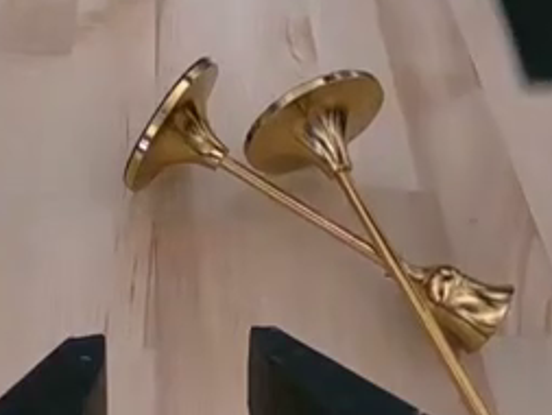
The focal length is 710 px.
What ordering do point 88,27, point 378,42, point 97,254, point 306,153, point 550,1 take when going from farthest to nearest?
1. point 378,42
2. point 88,27
3. point 306,153
4. point 97,254
5. point 550,1

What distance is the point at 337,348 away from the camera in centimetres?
30.3

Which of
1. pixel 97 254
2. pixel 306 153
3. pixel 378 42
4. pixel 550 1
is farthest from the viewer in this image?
pixel 378 42

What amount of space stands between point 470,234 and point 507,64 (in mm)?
135

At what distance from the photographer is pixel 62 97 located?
35.7 centimetres

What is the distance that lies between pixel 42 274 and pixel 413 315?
0.528 ft

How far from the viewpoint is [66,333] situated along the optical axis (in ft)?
0.906

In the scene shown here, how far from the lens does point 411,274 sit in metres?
0.309

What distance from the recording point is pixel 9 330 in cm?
27.0

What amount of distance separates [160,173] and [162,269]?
0.144ft

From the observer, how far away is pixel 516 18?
0.742 ft

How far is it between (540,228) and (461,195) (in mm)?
38

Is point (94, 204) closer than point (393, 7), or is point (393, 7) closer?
point (94, 204)

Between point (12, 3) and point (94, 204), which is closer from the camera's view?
point (94, 204)

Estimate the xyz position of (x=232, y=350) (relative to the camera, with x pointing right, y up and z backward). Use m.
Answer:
(-0.018, -0.058, -0.290)

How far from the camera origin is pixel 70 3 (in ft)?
1.326

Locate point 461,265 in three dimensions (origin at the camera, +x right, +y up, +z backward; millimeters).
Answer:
(81, -27, -346)

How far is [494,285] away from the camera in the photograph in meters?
0.343

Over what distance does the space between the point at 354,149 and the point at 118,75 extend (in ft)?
0.423

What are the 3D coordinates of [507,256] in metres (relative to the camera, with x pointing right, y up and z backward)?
(0.103, -0.023, -0.355)

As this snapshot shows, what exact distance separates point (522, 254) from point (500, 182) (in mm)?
43

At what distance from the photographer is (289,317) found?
307 millimetres

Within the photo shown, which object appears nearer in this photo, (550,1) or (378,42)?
(550,1)
